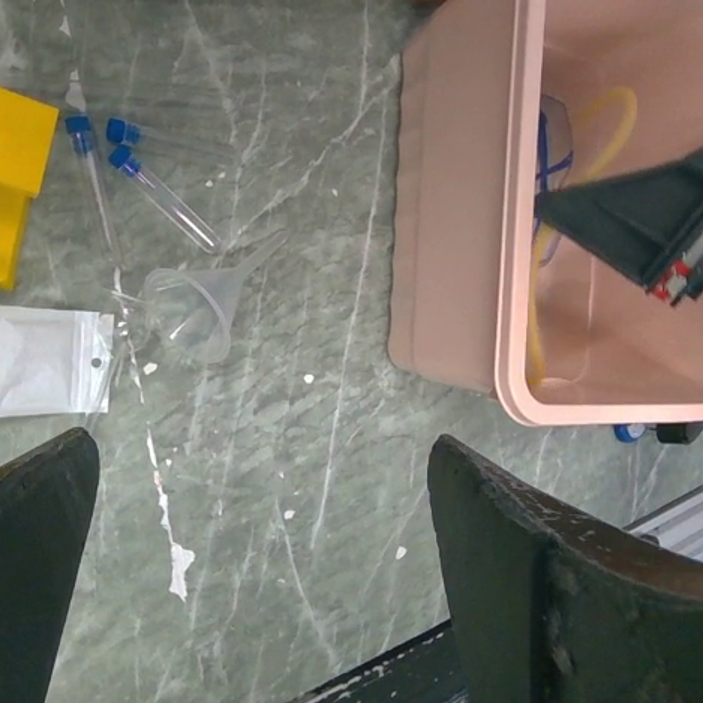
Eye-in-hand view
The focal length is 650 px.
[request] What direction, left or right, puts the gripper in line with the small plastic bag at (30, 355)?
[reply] left
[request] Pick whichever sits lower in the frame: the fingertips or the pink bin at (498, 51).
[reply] the fingertips
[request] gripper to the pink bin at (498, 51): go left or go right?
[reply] right
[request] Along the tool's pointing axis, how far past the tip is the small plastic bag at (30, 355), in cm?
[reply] 14.2 centimetres
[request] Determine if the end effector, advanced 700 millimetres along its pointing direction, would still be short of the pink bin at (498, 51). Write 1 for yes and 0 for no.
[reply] 0
